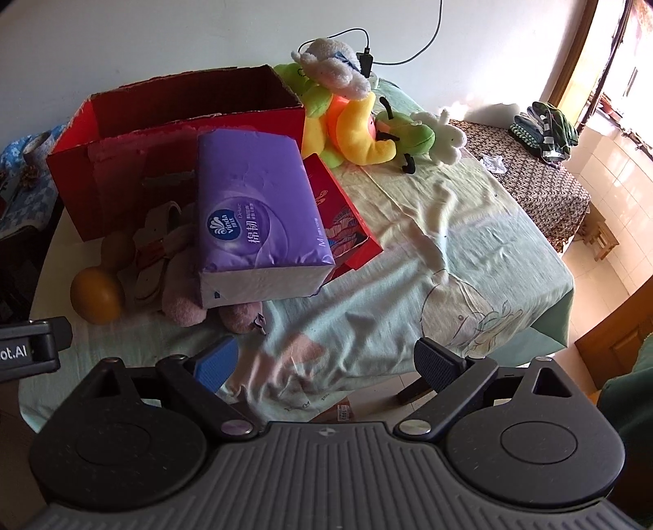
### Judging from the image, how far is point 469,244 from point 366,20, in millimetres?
about 720 mm

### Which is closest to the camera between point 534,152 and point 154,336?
point 154,336

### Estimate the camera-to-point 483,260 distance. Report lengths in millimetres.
about 369 mm

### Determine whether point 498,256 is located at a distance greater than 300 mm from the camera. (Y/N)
Y

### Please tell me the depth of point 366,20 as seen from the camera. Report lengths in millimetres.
about 653 mm

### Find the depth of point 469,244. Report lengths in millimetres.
about 385 mm

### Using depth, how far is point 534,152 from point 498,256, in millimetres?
about 1003 mm

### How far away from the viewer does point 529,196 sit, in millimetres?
about 785 mm

